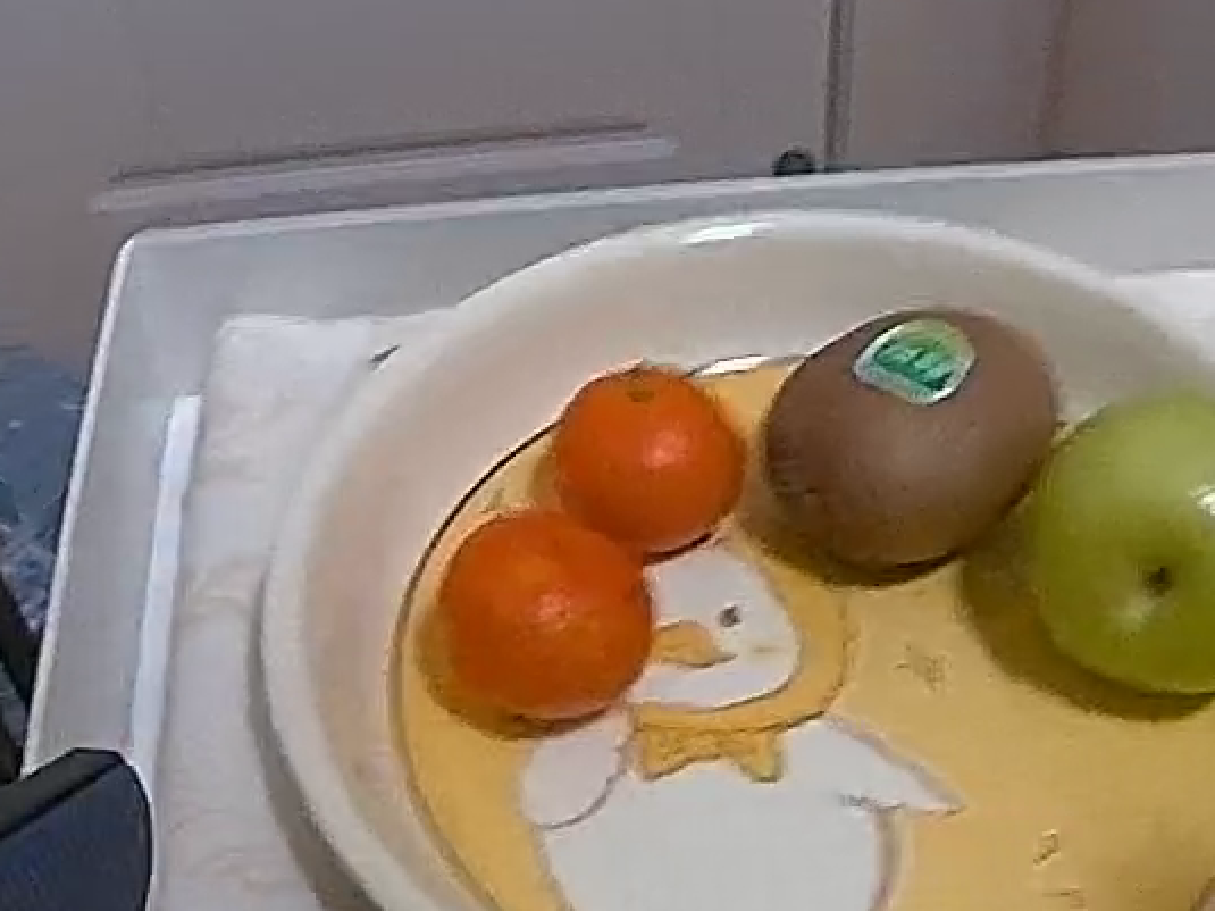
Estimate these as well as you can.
the kiwi located at (911,428) real width = 0.060 metres
distance between the kiwi located at (911,428) and the white plate located at (696,294) = 0.071 metres
camera depth of the kiwi located at (911,428) = 0.309 metres
